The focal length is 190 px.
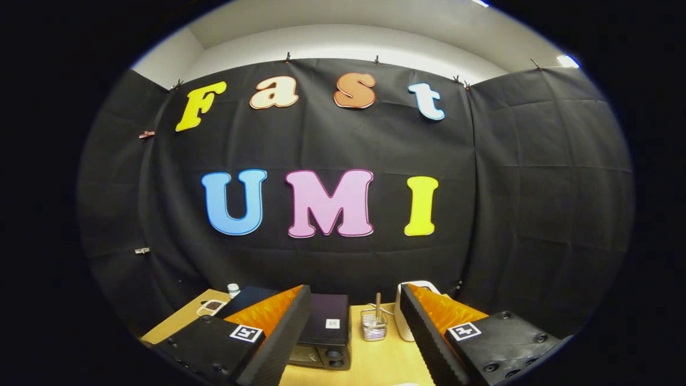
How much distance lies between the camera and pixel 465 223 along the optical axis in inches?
34.16

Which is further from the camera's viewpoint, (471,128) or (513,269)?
(471,128)

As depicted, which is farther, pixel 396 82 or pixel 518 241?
pixel 396 82

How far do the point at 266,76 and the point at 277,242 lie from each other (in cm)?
96.3

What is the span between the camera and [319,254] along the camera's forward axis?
2.585ft

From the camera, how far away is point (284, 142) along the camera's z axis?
2.601 ft

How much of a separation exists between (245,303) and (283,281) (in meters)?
0.387

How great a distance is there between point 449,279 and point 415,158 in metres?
0.776

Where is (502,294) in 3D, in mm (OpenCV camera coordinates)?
(808, 586, 589)

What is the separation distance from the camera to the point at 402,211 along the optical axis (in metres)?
0.828

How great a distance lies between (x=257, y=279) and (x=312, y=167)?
25.32 inches

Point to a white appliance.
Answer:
(403,323)

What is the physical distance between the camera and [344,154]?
2.657ft

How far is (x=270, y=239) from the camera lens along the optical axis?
77.3 cm

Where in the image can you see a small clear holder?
(374, 325)

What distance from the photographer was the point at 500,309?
0.560m

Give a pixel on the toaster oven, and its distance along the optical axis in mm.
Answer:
(323, 334), 297 mm

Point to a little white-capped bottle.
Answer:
(234, 290)

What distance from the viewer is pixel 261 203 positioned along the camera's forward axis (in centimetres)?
77.3

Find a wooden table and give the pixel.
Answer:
[388, 363]

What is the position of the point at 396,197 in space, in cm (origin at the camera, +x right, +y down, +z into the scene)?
(23.4, 2.2, 82.7)
